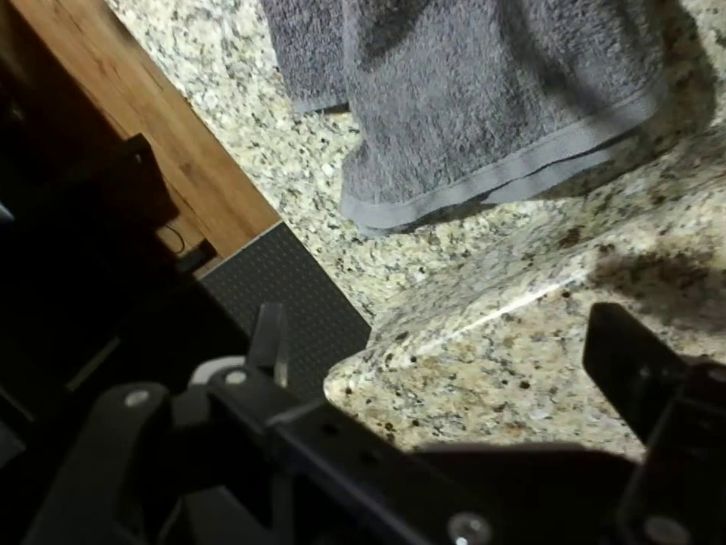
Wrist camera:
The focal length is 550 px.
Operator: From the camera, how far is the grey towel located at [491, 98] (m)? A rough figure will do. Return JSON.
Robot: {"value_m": 0.30}
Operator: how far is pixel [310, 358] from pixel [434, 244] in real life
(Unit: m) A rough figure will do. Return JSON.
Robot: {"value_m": 1.28}
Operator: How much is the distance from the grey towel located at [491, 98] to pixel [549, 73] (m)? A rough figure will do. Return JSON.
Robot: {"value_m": 0.03}
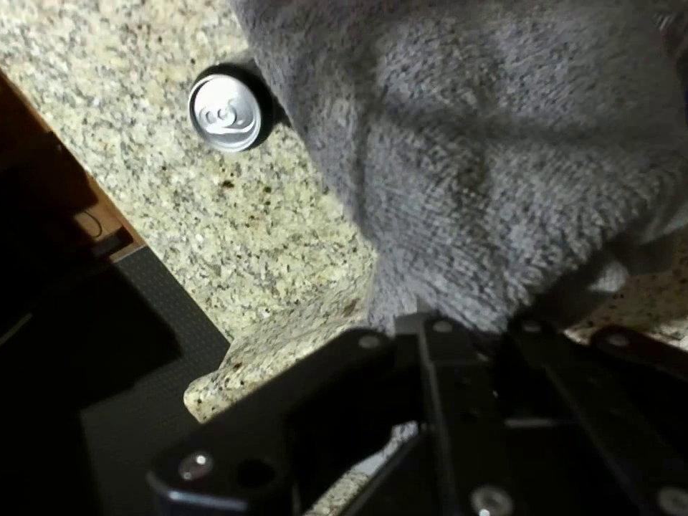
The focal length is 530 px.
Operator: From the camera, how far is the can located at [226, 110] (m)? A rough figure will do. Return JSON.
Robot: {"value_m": 0.38}
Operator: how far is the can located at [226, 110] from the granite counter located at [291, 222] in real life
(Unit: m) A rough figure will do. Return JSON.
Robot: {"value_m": 0.19}
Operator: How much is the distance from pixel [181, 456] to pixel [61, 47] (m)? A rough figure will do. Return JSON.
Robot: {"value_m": 0.53}
